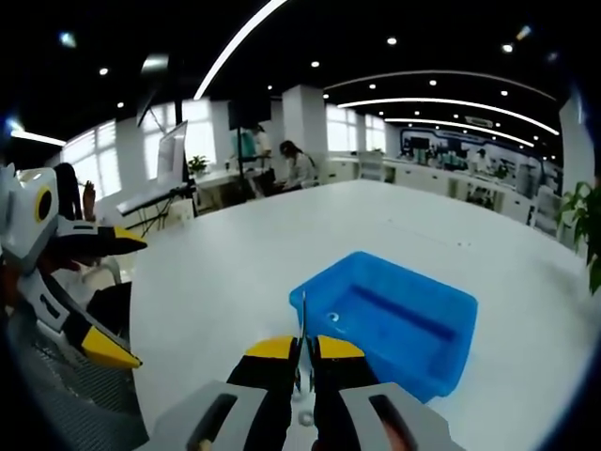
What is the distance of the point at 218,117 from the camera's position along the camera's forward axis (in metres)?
3.519

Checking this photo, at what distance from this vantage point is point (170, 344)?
0.174m

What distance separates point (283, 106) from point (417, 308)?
4.785 meters

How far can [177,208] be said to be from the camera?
48.4 cm

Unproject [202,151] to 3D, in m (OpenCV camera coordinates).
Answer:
(-2.156, -1.937, 3.598)

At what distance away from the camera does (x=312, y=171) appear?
7.216 ft

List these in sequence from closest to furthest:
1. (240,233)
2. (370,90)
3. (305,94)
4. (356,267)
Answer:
(356,267), (240,233), (305,94), (370,90)

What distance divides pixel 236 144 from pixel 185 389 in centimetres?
195.1

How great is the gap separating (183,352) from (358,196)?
0.704 metres

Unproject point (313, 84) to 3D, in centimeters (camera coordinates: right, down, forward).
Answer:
(23.7, -341.4, 332.3)

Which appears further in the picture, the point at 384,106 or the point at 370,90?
the point at 384,106

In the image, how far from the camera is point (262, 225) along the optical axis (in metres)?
0.494

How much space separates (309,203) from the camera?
2.158 feet

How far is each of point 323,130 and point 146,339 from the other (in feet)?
15.324

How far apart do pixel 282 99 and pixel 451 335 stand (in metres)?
5.247

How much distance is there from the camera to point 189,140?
131.02 inches

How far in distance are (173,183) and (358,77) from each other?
13.841 ft

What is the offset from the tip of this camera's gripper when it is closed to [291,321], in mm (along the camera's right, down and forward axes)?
(-16, 31, 91)

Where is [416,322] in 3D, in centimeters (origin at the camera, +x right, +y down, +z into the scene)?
(13.2, 9.4, 18.9)

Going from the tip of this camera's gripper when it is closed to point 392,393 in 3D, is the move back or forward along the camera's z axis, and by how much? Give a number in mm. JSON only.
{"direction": "back", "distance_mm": 79}

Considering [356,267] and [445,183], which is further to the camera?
[445,183]

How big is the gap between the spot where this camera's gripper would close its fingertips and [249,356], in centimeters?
5.9

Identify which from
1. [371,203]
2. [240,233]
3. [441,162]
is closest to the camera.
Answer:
[240,233]

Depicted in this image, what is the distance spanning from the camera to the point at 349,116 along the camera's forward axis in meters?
4.952

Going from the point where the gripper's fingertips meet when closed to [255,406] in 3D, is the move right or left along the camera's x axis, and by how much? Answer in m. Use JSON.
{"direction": "left", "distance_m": 0.018}

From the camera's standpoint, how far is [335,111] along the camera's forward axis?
15.325 feet
